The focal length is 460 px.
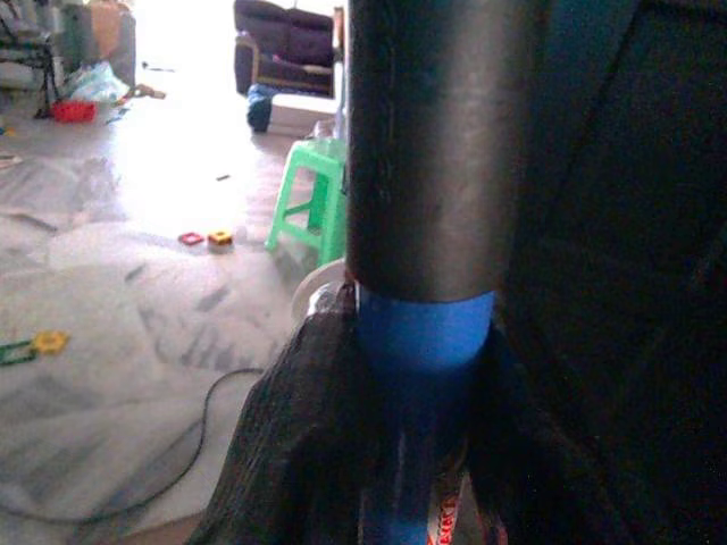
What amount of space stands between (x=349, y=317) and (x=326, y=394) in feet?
0.059

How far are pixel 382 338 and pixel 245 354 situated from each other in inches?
46.64

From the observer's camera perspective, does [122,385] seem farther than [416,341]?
Yes

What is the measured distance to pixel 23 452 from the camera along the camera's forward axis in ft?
2.851

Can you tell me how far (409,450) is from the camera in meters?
0.075

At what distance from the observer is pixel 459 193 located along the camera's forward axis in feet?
0.189

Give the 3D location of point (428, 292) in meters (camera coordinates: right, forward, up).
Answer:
(0.009, 0.061, -0.003)

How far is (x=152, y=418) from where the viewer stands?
97.6 cm

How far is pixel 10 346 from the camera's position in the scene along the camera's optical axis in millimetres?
1060

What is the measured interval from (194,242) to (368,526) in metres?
1.628

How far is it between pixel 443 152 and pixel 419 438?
1.78 inches

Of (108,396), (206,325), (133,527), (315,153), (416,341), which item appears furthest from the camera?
(315,153)

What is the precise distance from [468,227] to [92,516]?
99.7cm

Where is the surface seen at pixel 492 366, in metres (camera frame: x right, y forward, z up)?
(0.020, 0.072, -0.015)

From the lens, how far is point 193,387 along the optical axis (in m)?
1.068

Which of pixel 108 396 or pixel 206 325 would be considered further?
pixel 206 325

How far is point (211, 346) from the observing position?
1.193 meters

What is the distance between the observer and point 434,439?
2.96 inches

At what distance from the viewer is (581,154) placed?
72.6cm

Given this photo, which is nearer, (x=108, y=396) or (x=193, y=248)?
(x=108, y=396)

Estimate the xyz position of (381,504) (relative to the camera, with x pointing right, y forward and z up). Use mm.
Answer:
(3, 82, -42)

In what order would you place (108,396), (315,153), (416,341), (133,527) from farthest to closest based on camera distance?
1. (315,153)
2. (108,396)
3. (133,527)
4. (416,341)
